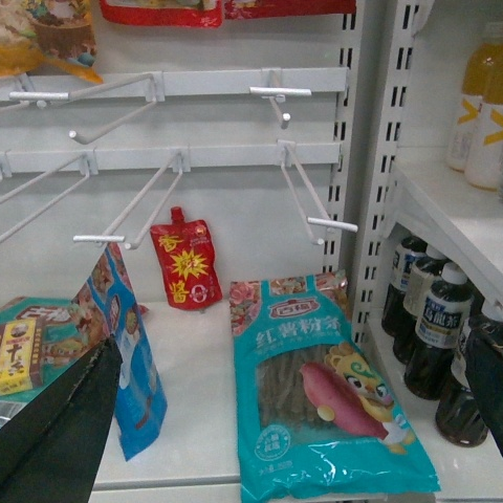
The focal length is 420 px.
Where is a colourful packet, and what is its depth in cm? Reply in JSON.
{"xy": [183, 245], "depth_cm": 68.5}
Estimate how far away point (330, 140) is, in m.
0.622
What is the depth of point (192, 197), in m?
0.657
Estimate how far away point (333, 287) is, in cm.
71.7
